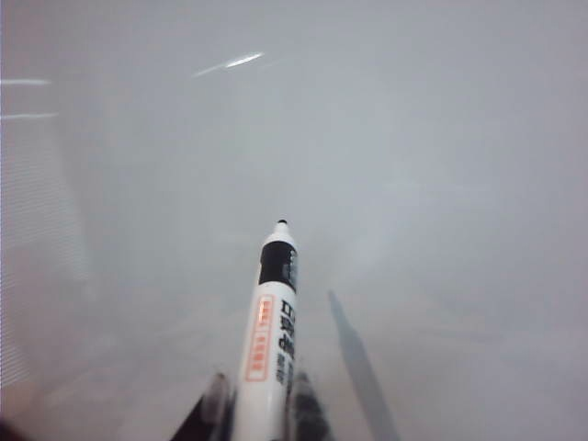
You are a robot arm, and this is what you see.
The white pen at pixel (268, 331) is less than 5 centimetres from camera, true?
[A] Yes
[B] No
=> [B] No
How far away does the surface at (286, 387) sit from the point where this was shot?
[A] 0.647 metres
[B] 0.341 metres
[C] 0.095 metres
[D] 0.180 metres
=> [C] 0.095 metres
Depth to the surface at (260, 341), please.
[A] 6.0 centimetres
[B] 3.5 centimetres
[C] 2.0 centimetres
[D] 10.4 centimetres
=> [D] 10.4 centimetres
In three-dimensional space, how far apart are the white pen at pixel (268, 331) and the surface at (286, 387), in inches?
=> 0.6 inches
